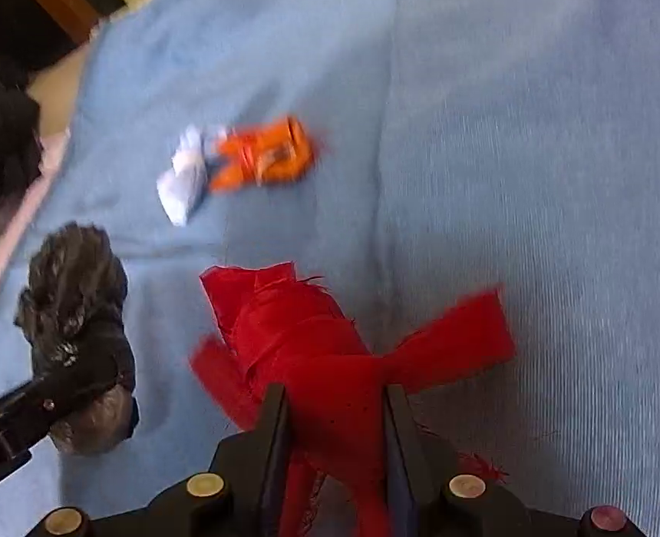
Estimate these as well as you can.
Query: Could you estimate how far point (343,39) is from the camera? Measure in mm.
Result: 359 mm
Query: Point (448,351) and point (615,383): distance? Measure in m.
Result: 0.067 m
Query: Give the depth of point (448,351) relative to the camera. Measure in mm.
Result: 133 mm
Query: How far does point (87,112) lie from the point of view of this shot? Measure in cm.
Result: 61.5 cm
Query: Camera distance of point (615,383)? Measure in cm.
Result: 13.9 cm
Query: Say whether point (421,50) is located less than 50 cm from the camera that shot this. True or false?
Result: true
